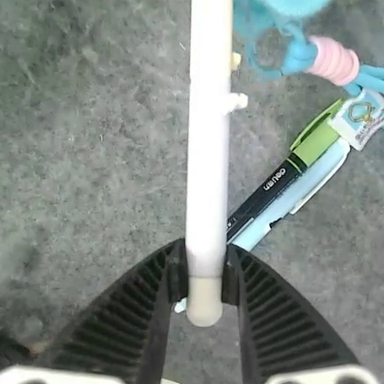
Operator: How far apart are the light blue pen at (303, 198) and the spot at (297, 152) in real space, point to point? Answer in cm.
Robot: My estimate is 2.7 cm.
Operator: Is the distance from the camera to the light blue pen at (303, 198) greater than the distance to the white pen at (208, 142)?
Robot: Yes
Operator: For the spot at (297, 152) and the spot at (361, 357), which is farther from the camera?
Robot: It would be the spot at (361, 357).
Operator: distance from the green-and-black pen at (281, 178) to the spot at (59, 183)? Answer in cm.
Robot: Best guess: 11.8 cm.
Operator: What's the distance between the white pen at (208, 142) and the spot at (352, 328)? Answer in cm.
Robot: Roughly 17.6 cm in a straight line.
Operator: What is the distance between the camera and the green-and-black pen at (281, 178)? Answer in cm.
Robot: Roughly 20.3 cm.
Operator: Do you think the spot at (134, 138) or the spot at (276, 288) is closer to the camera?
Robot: The spot at (276, 288), by the look of it.
